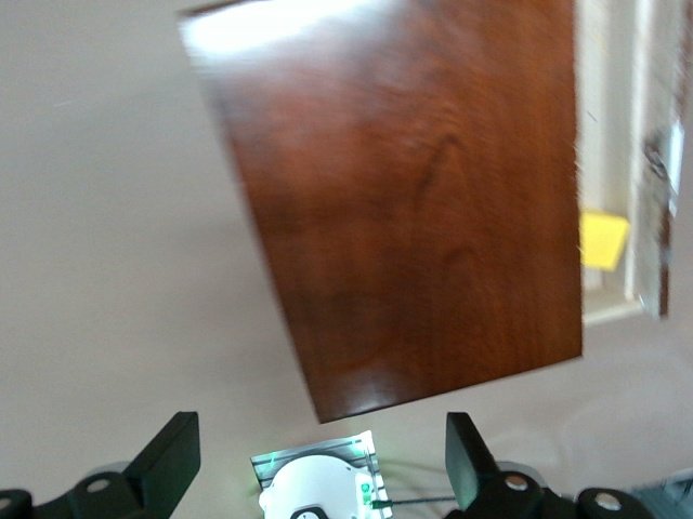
est. distance the surface at (401, 364) to the box located at (423, 204)	14.5 cm
the surface at (649, 155) observed depth	36.4 cm
the surface at (102, 284) ↔ the block located at (603, 239) distance	58.5 cm
which nearer the block located at (603, 239) vs the box located at (423, 204)	The box
distance from camera to the surface at (640, 335)	64.5 cm
dist the surface at (335, 165) to the surface at (640, 335)	60.2 cm
excess range of the surface at (401, 364) relative to the surface at (335, 165)	7.0 cm
